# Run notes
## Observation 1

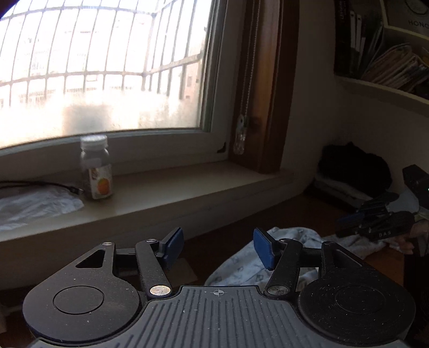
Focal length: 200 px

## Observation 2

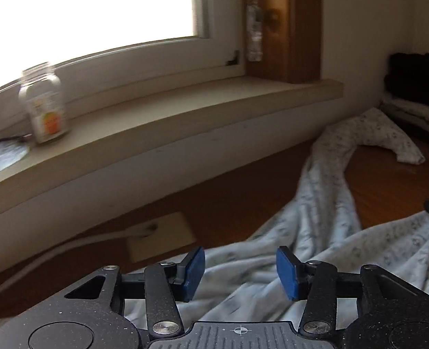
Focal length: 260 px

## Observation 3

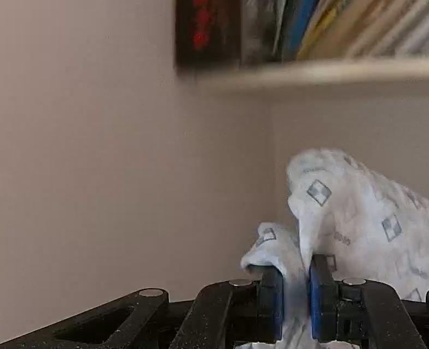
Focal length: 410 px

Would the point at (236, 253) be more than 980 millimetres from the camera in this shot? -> Nope.
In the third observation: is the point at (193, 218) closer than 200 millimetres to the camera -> Nope.
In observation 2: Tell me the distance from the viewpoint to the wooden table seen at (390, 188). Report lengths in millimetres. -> About 303 millimetres.
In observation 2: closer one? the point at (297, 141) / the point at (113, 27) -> The point at (113, 27) is closer to the camera.
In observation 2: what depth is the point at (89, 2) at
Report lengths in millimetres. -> Roughly 286 millimetres.
